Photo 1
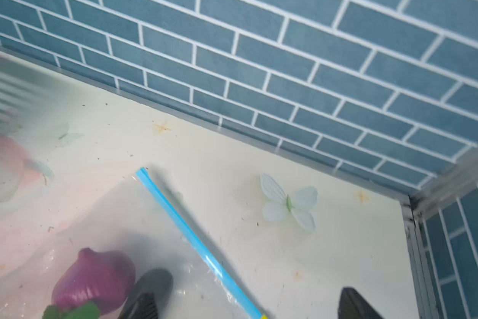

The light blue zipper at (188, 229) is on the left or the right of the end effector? I'm going with left.
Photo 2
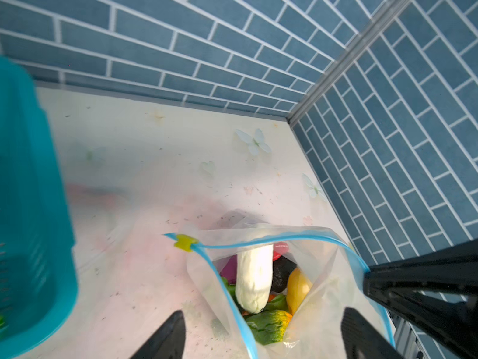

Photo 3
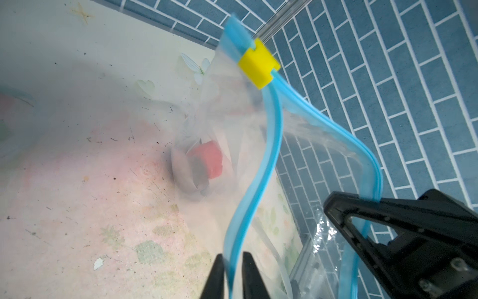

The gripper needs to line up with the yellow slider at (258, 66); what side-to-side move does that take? Something like 1 centimetre right.
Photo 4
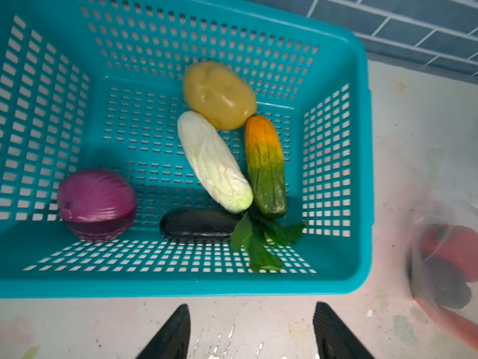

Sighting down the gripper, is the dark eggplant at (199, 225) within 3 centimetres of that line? no
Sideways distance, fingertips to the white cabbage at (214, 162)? Something like 4 centimetres left.
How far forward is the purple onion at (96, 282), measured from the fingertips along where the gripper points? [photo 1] 13 centimetres more.
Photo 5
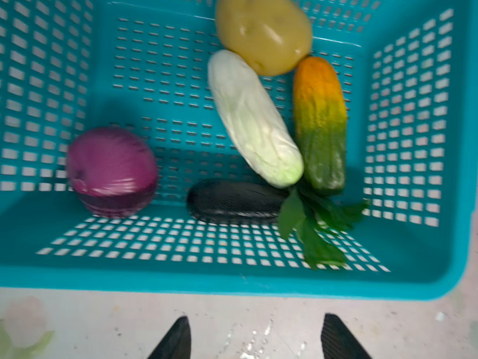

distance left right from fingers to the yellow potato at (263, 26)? Approximately 1 centimetre right.
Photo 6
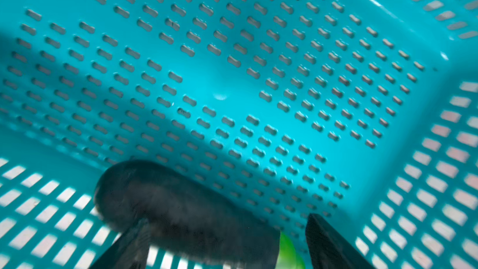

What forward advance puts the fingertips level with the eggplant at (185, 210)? Looks like 3 centimetres.
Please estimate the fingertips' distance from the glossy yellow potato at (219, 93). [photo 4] roughly 22 centimetres
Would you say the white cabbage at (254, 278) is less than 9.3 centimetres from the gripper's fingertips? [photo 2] no
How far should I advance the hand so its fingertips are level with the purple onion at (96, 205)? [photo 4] 11 centimetres along the approach axis.
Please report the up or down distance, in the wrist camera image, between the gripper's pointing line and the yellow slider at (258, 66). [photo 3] Go 9 centimetres up.
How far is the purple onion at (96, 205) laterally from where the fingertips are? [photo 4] Maybe 15 centimetres left.
